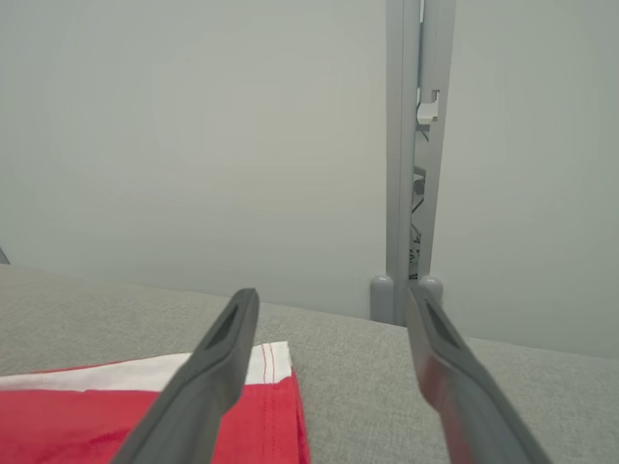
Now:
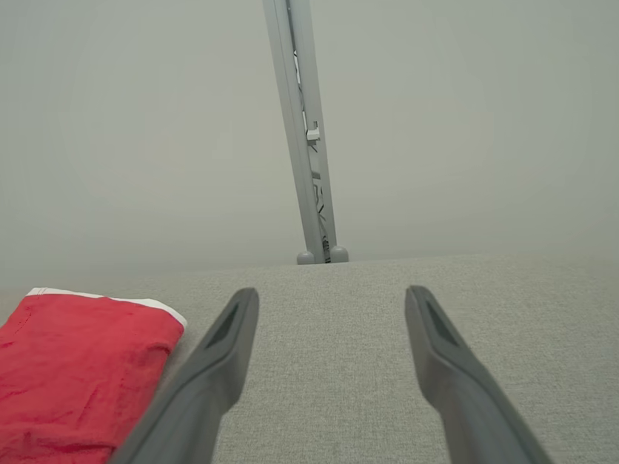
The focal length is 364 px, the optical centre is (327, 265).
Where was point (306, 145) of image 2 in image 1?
[414, 129]
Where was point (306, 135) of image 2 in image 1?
[417, 116]
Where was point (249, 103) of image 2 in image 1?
[339, 55]
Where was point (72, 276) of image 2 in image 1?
[111, 252]
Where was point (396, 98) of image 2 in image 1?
[581, 63]
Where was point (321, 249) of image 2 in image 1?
[406, 275]
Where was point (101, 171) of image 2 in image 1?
[145, 133]
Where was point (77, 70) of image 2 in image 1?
out of view
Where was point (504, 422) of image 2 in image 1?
on the gripper
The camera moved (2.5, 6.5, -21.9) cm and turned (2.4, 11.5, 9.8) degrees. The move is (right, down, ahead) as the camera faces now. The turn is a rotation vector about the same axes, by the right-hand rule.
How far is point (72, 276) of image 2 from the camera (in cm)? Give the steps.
Match in image 1: (111, 252)
Lens distortion: small
Without the rotation = (111, 252) rotated by (-2.4, -11.5, -9.8) degrees = (0, 316)
Parallax in x = 0 − 72 = -72 px
Pixels from centre = 0 − 327 = -327 px
Depth = (focal length × move right − pixels from centre × move ahead) / parallax = (364 × 2.5 − (-327) × (-21.9)) / (-72) = (910 − 7161.3) / (-72) = -6251.3 / (-72) = 86.8 cm
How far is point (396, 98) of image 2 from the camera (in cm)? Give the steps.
Match in image 1: (581, 63)
Lens distortion: too large to triangulate
Depth by eye ≈ 64.0 cm
